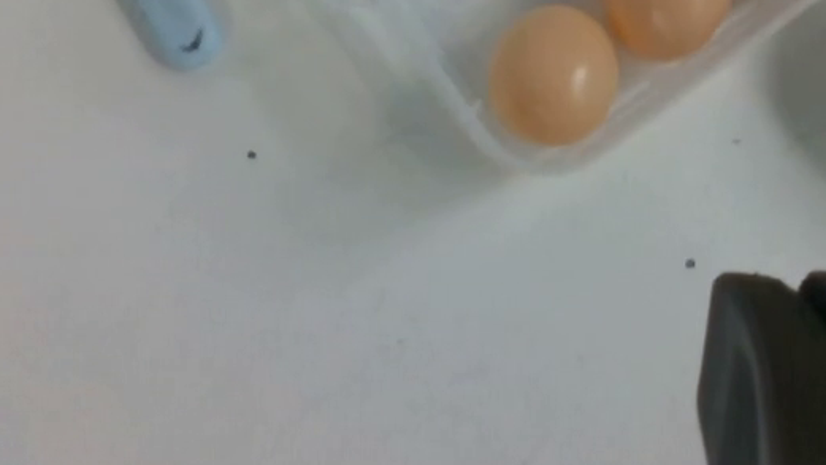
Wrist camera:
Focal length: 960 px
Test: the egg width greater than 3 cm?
Yes.

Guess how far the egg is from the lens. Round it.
Close to 31 cm.

